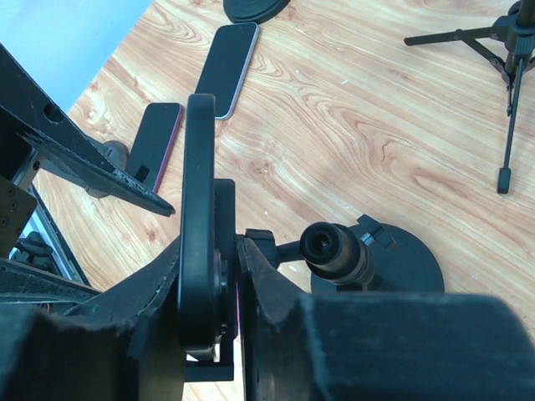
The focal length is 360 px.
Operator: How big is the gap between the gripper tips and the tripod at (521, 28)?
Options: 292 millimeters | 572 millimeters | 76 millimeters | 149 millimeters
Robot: 292 millimeters
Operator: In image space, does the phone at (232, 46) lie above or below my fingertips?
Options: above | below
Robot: above
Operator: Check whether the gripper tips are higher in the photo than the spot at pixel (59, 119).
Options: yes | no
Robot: no
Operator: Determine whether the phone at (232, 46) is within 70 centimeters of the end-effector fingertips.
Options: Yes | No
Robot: Yes
